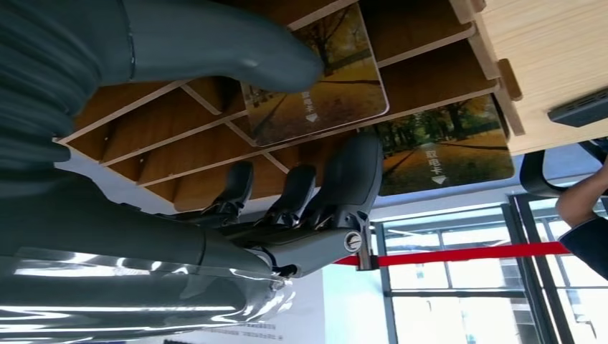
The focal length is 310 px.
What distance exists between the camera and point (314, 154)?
15.6 cm

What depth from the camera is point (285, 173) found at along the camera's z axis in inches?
6.14

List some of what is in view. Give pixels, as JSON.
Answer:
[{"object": "card", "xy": [322, 93]}]

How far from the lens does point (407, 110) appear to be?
115 millimetres

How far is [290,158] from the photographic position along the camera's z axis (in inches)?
6.09

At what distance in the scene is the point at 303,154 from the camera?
0.16 metres

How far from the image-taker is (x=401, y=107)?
0.12 meters

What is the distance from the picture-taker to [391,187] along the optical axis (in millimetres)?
131

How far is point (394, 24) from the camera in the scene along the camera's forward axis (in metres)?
0.10
